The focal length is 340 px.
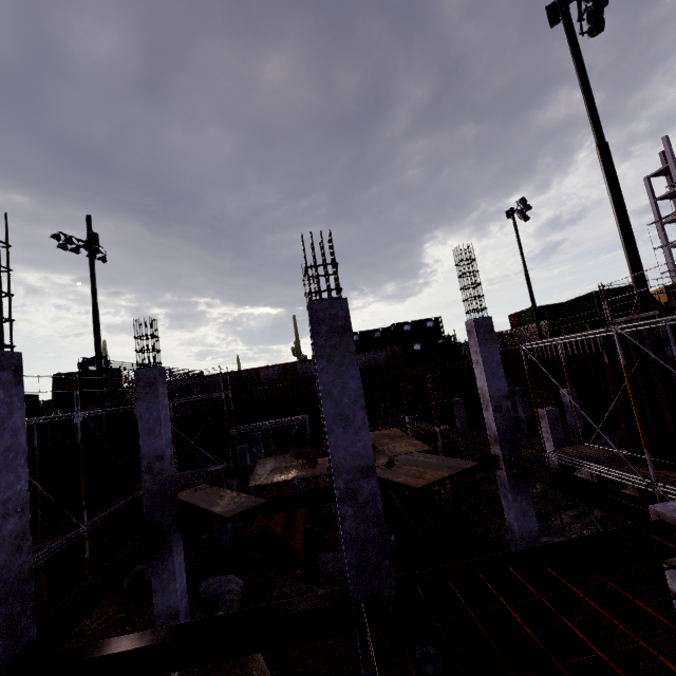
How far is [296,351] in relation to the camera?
156 ft

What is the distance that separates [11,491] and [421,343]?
1424 inches

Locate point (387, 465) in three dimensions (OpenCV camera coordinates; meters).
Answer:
(1.51, 3.92, 10.40)

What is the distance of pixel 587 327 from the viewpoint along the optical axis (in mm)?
22219

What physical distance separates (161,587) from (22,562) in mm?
5356

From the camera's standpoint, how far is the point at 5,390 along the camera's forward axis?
15.8 feet

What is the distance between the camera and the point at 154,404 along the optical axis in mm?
9391

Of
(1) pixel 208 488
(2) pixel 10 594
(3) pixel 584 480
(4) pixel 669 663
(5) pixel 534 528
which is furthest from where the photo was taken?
(1) pixel 208 488

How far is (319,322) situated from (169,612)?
919cm

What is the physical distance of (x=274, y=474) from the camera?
11.8 metres

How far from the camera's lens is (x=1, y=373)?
478 cm

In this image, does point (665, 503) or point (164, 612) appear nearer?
point (665, 503)

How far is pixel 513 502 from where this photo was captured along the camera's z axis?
9703mm

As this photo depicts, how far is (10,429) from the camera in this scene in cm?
478

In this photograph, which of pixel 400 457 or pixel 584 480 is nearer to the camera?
pixel 584 480

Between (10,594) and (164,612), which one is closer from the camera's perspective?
(10,594)

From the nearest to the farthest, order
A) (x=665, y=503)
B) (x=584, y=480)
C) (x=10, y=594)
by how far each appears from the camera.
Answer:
1. (x=10, y=594)
2. (x=665, y=503)
3. (x=584, y=480)

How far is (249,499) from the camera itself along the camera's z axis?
9680 mm

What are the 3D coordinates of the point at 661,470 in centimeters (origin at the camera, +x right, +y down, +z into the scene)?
(867, 355, 905)

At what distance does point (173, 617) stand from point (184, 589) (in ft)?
1.97

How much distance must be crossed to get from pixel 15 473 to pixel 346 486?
4.67 metres

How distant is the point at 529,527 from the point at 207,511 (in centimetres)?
906

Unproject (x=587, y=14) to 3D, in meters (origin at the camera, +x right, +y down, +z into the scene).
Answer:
(8.50, -11.01, 11.50)
